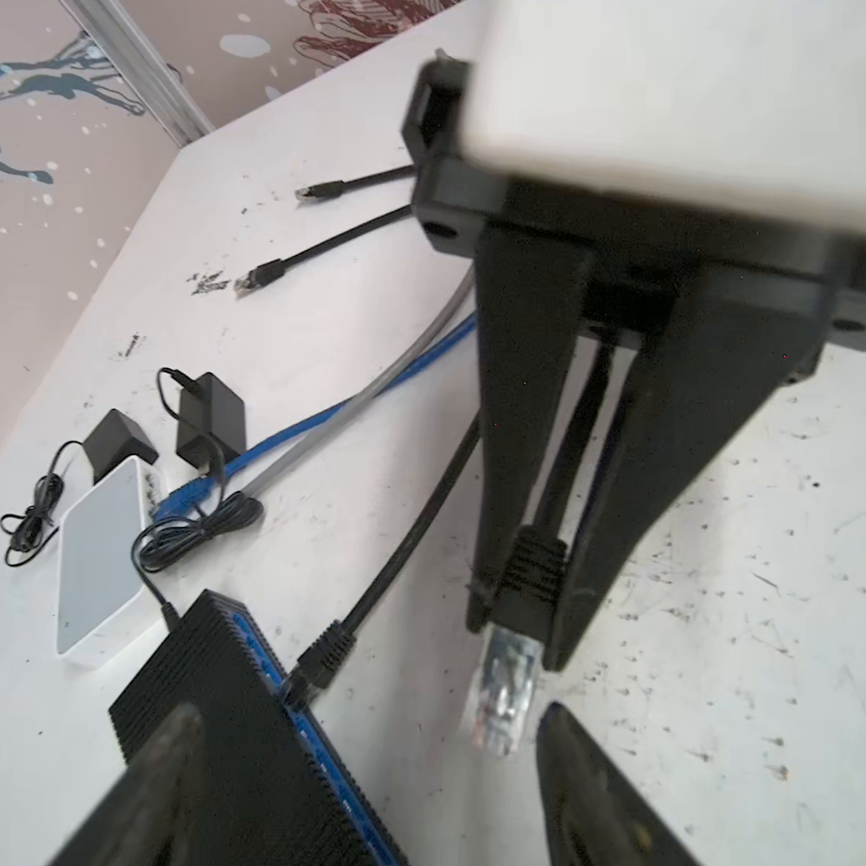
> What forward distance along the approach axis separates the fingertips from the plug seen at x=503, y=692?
12 millimeters
